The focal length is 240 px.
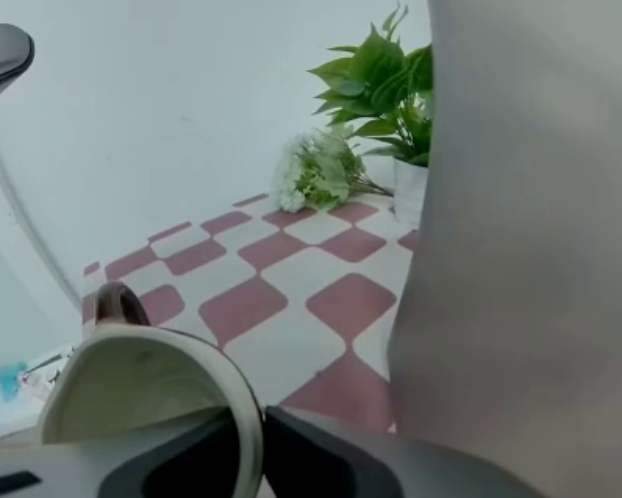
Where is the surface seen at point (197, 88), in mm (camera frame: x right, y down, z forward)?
(-274, -443, 536)

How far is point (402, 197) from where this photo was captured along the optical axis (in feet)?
1.186

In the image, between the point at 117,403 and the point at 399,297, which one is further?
the point at 399,297

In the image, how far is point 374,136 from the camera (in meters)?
0.369

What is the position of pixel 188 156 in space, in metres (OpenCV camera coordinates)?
(-0.335, -0.276, 0.605)

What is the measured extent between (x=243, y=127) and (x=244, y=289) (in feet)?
1.941

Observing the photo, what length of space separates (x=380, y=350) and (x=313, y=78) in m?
0.754

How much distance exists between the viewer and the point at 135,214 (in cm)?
57.3

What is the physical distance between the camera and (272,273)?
0.940 feet

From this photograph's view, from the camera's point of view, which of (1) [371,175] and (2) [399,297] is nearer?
(2) [399,297]

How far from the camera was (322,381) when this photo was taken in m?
0.172

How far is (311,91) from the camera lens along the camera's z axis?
689mm

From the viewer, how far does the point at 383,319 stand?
227 mm

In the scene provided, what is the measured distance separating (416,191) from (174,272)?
0.358m

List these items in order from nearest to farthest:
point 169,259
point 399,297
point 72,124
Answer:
point 399,297 → point 169,259 → point 72,124

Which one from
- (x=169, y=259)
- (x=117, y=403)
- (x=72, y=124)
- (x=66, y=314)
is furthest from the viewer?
(x=66, y=314)

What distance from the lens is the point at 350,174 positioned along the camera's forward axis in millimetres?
459

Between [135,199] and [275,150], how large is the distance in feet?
1.525

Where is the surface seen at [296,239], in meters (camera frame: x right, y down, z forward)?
(-0.021, -0.014, 0.353)

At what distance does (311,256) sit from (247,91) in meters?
0.586

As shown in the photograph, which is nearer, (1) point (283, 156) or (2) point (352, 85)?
(2) point (352, 85)

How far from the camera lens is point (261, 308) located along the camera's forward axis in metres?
0.238

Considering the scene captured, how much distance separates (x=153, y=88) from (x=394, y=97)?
563 millimetres
